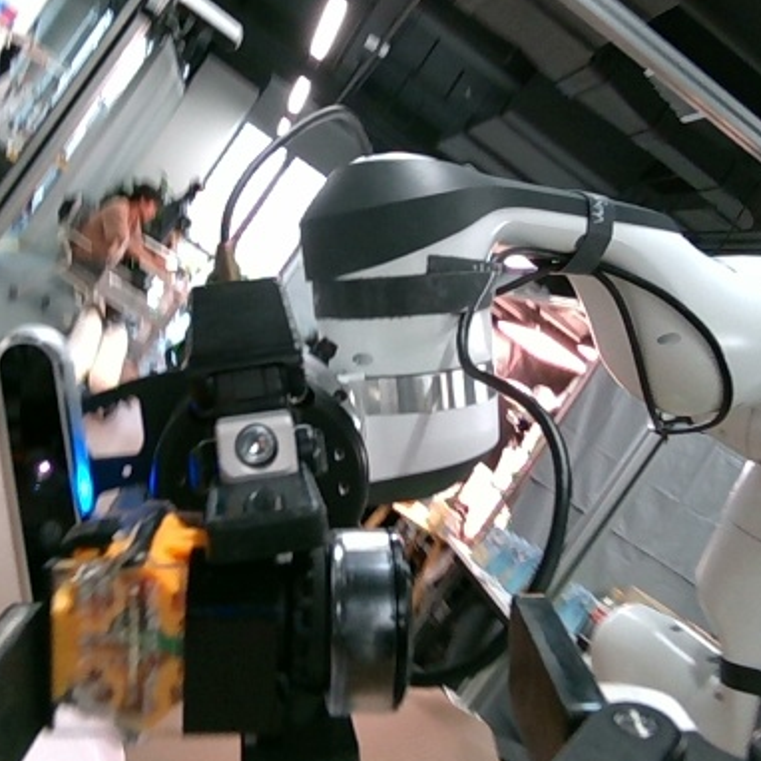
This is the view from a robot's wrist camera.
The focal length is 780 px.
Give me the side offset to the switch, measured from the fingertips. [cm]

3.3 cm left

